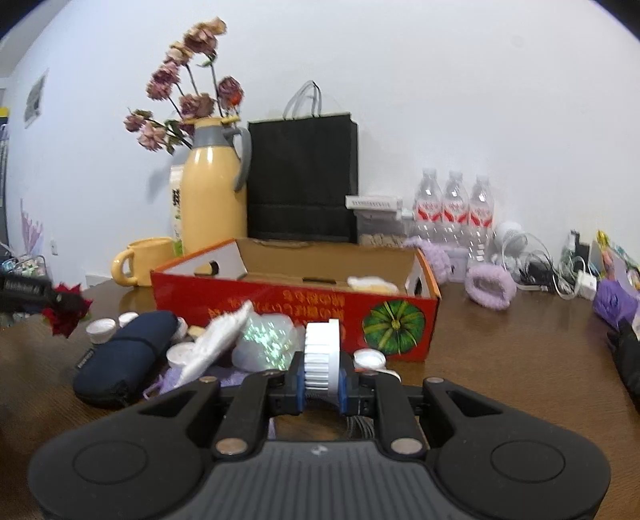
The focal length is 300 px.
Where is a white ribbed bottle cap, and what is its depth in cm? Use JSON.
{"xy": [323, 336], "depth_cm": 12.2}
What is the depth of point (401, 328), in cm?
26.7
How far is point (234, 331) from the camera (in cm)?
21.7
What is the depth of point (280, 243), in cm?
50.4
